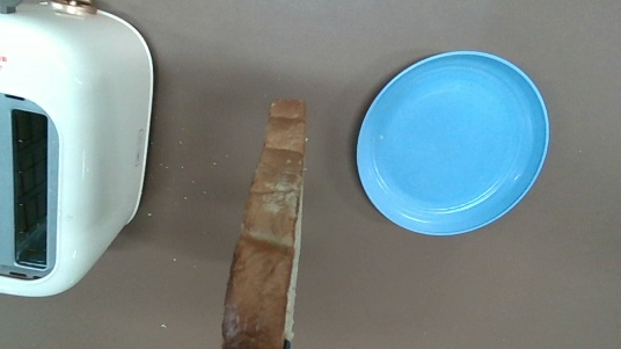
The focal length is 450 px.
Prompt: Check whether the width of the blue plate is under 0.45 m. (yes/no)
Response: Yes.

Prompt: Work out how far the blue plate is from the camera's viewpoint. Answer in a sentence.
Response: The distance from the camera to the blue plate is 0.480 m.

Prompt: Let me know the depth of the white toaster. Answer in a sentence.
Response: Seen from the camera, the white toaster lies at a depth of 0.303 m.

